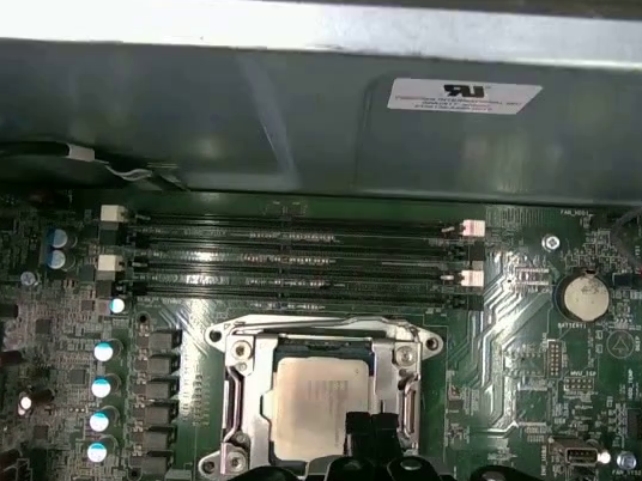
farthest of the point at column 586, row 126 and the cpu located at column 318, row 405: The cpu located at column 318, row 405.
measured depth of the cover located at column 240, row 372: 20 cm.
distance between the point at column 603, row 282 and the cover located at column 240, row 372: 16 cm.
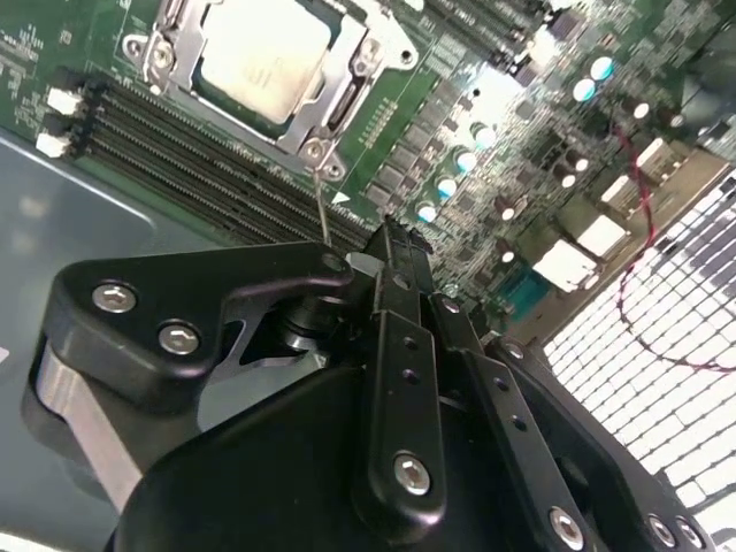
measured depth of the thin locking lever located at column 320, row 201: 21 cm.
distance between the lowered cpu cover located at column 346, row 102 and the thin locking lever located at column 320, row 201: 5 cm.
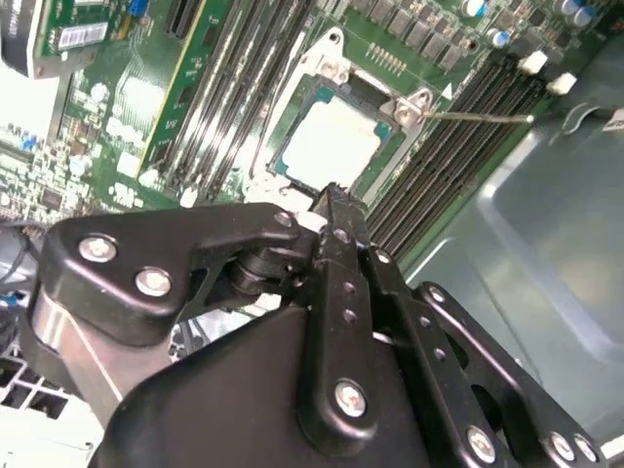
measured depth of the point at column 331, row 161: 21 cm.
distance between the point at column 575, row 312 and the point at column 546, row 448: 9 cm.
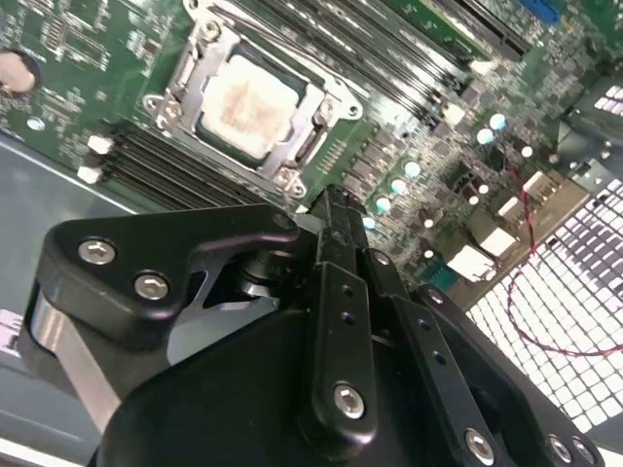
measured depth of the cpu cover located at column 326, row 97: 20 cm.
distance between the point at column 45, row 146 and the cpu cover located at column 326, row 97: 17 cm.
